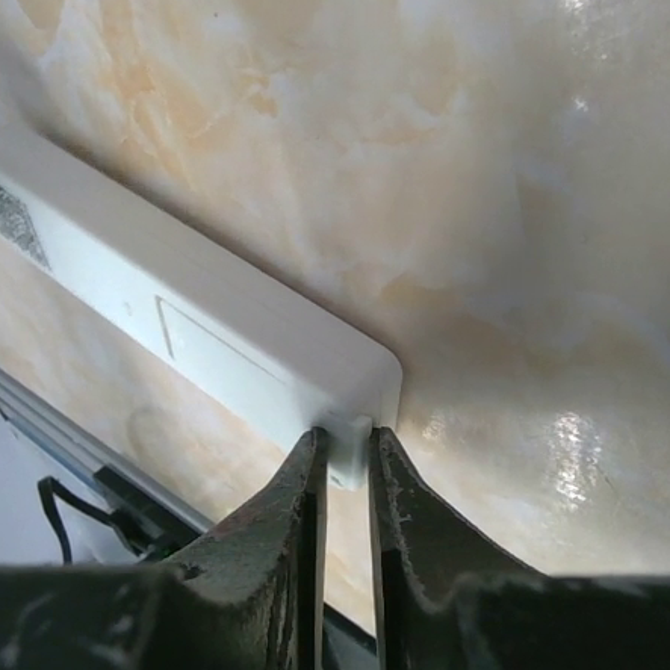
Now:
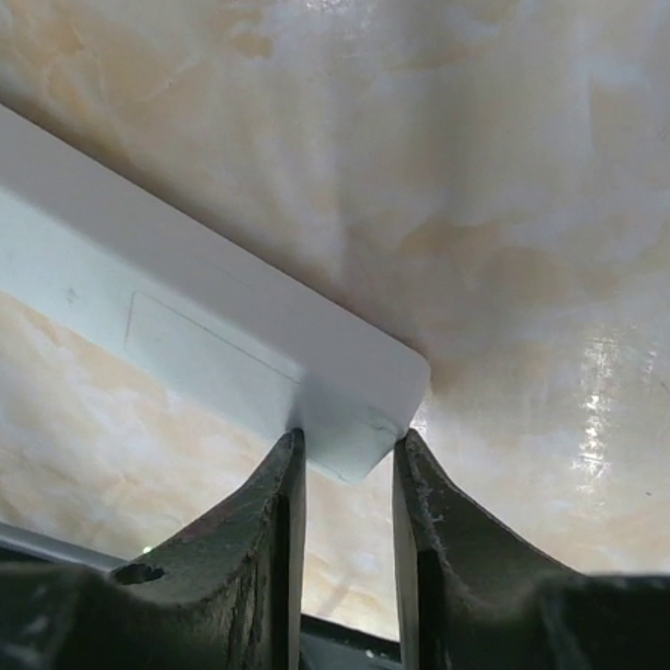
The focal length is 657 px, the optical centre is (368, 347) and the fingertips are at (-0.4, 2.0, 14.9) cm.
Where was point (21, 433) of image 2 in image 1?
[130, 385]
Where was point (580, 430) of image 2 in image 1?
[538, 504]
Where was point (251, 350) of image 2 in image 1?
[255, 358]
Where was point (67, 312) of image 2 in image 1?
[126, 320]
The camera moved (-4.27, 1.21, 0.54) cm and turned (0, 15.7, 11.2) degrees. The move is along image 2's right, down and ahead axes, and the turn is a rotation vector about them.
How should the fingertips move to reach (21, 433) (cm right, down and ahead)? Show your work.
In image 1: (130, 385)
Lens distortion: small
Corrected for the turn = (130, 385) rotated by (0, -15.7, -11.2) degrees = (-86, 463)
Shift in x = -86 - 21 = -107 px
Pixels from centre = -86 - 368 = -454 px
Depth = (focal length × move right - pixels from centre × move ahead) / shift = (657 × (-4.27) - (-454) × 0.54) / (-107) = (-2805.39 - (-245.16)) / (-107) = -2560.23 / (-107) = 23.9 cm
Right of the camera = (x - centre x) × depth / focal length = (21 - 368) × 23.9 / 657 = -12.6 cm
Down from the camera = (y - centre y) × depth / focal length = (433 - 347) × 23.9 / 657 = 3.1 cm
Offset = (right, down, depth) - fingertips = (-12.6, 3.1, 23.9) - (-0.4, 2.0, 14.9) = (-12.2, 1.1, 9.0) cm
Between the fingers? no
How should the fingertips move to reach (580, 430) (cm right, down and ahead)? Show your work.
In image 1: (538, 504)
Lens distortion: small
Corrected for the turn = (538, 504) rotated by (0, -15.7, -11.2) degrees = (381, 481)
Shift in x = 381 - 580 = -199 px
Pixels from centre = 381 - 368 = 13 px
Depth = (focal length × move right - pixels from centre × move ahead) / shift = (657 × (-4.27) - 13 × 0.54) / (-199) = (-2805.39 - 7.02) / (-199) = -2812.41 / (-199) = 14.1 cm
Right of the camera = (x - centre x) × depth / focal length = (580 - 368) × 14.1 / 657 = 4.5 cm
Down from the camera = (y - centre y) × depth / focal length = (430 - 347) × 14.1 / 657 = 1.8 cm
Offset = (right, down, depth) - fingertips = (4.5, 1.8, 14.1) - (-0.4, 2.0, 14.9) = (4.9, -0.2, -0.8) cm
Between the fingers? maybe
